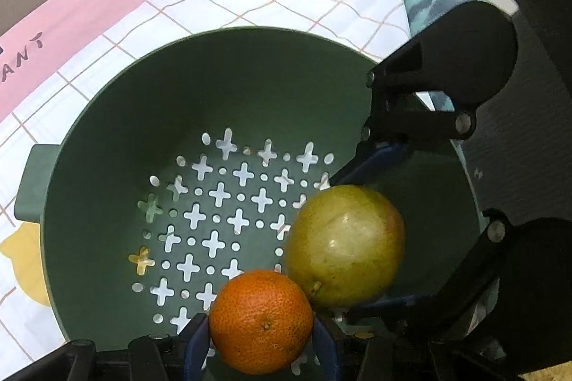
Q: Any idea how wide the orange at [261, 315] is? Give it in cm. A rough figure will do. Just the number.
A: 4
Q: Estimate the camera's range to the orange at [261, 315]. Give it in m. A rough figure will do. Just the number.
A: 0.13
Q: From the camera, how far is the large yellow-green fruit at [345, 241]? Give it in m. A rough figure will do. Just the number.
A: 0.15
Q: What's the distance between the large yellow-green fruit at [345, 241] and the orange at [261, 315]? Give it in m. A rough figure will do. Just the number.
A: 0.05
